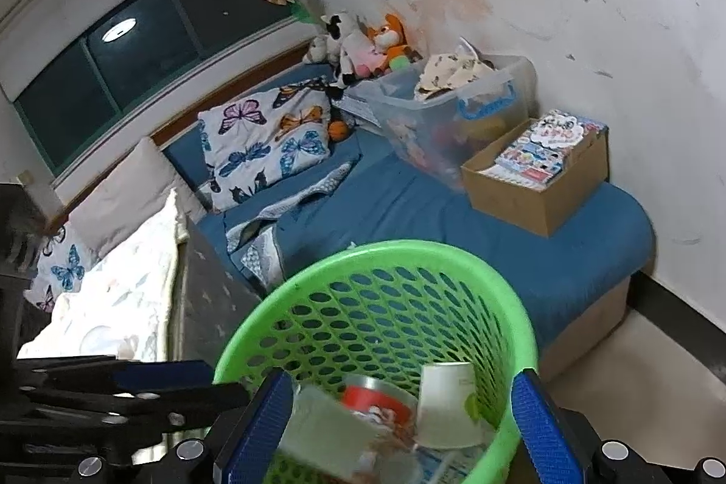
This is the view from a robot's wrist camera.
- Should the camera pan right to bring the cardboard box seen at [538, 176] to the centre of the shot?
= yes
- Scanning sideways across the image, starting from which edge, right or left, would the cardboard box seen at [538, 176] turn up later?
= left
